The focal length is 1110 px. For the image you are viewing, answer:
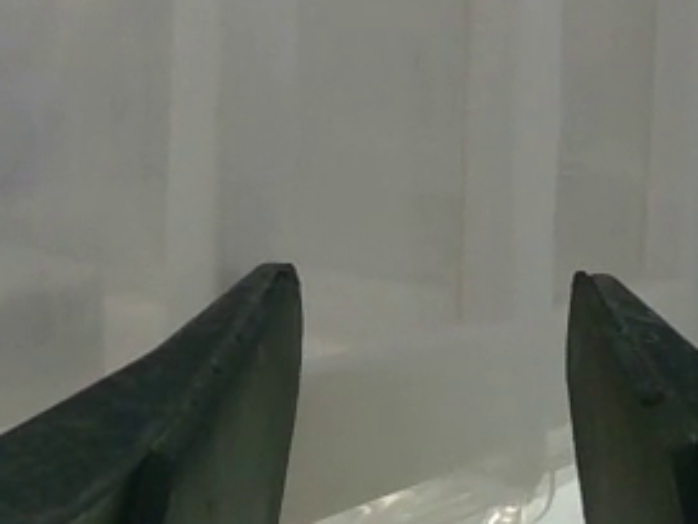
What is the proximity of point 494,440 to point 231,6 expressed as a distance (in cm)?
8.9

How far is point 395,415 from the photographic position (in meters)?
0.173

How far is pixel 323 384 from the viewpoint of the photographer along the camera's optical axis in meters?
0.162

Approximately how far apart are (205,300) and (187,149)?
2.0 centimetres

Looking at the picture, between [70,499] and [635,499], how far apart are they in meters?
0.049

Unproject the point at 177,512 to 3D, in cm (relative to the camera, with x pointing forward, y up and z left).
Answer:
(8.7, -1.8, 1.3)

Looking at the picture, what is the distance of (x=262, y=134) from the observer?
0.492ft

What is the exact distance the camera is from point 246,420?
115mm

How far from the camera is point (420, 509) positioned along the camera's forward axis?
180 mm

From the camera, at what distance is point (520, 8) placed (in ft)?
0.602

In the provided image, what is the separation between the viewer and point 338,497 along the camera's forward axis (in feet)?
0.546

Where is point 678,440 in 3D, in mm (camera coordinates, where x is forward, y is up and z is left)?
(86, -14, -26)

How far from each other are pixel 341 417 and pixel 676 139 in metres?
0.113

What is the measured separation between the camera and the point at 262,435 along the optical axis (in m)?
0.122

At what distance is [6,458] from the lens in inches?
3.44

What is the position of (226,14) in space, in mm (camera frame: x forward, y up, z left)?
(141, 32, 15)
